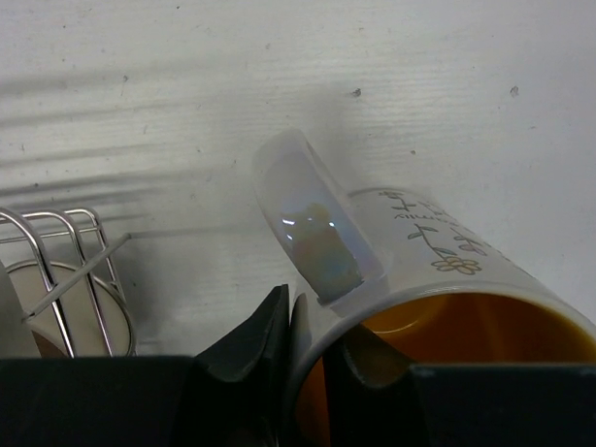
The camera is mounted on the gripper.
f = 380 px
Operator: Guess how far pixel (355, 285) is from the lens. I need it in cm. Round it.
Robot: 10 cm.
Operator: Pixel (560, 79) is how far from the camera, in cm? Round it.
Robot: 17 cm or so.
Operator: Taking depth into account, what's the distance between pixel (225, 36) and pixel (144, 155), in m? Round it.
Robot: It comes to 0.07 m.
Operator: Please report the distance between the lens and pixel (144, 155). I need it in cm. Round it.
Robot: It's 20 cm away.
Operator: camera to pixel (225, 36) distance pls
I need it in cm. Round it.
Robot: Around 18 cm.
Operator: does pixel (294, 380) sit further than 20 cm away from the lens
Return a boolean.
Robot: False
